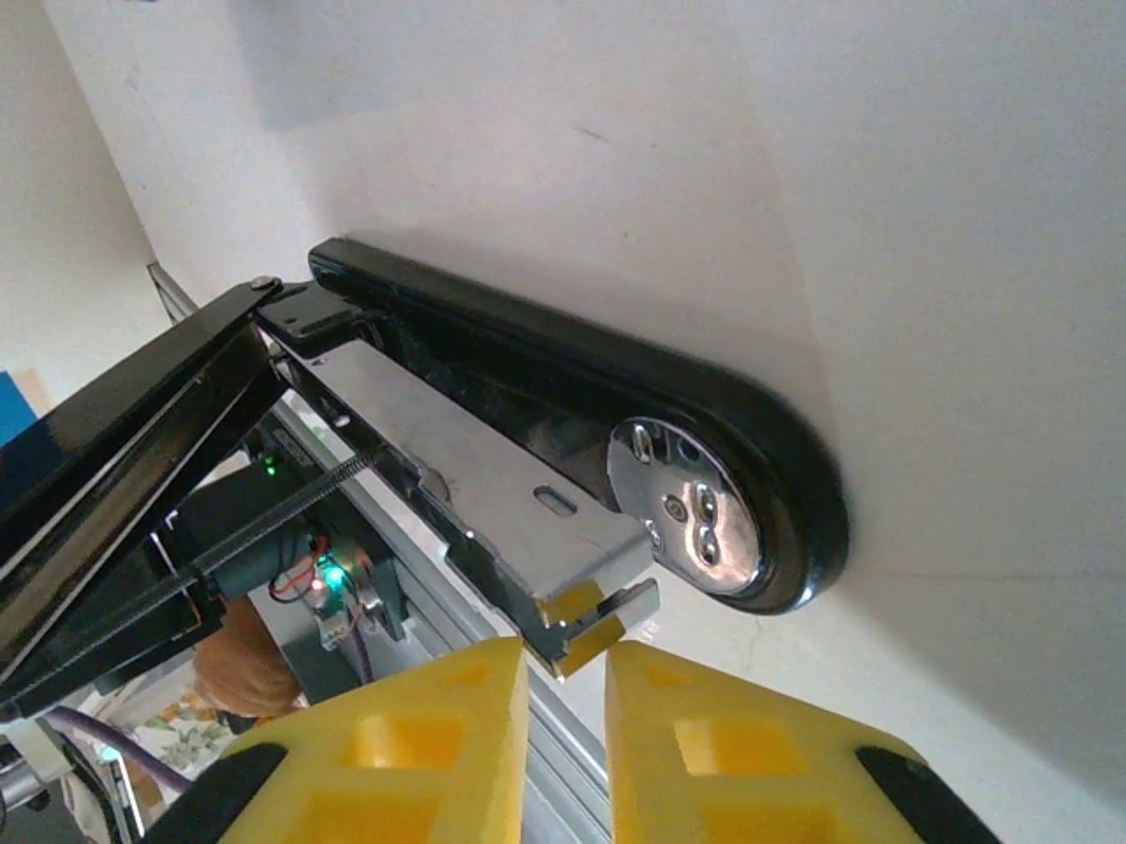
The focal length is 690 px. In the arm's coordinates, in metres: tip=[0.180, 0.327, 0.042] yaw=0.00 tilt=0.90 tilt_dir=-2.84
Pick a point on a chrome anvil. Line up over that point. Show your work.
Chrome anvil: at (690, 510)
Where the gripper would land: (569, 669)
Offset right in the picture ≈ 0.000 m
Offset up in the picture ≈ 0.017 m
Picture right, in the arm's axes = (cos(yaw), sin(yaw)) = (cos(0.00), sin(0.00)) = (1.000, 0.000)
Picture up, in the arm's axes = (-sin(yaw), cos(yaw)) = (0.000, 1.000)
Move = offset right · picture right + offset up · picture up = 0.000 · (1.000, 0.000) + 0.017 · (0.000, 1.000) = (0.000, 0.017) m
New position = tip + move = (0.180, 0.327) + (0.000, 0.017) = (0.180, 0.344) m
Length of the move = √(0.000² + 0.017²) = 0.017 m
Lined up to begin with (within 0.02 m)? 0.017 < 0.02, so yes
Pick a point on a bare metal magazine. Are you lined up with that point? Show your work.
Bare metal magazine: at (461, 461)
Where the gripper would land: (569, 669)
Offset right in the picture ≈ -0.032 m
Offset up in the picture ≈ 0.013 m
Picture right, in the arm's axes = (cos(yaw), sin(yaw)) = (cos(0.00), sin(0.00)) = (1.000, 0.000)
Picture up, in the arm's axes = (-sin(yaw), cos(yaw)) = (0.000, 1.000)
Move = offset right · picture right + offset up · picture up = -0.032 · (1.000, 0.000) + 0.013 · (0.000, 1.000) = (-0.032, 0.013) m
New position = tip + move = (0.180, 0.327) + (-0.032, 0.013) = (0.148, 0.340) m
Length of the move = √((-0.032)² + 0.013²) = 0.035 m
Lined up (within 0.02 m)? 0.035 ≥ 0.02, so no
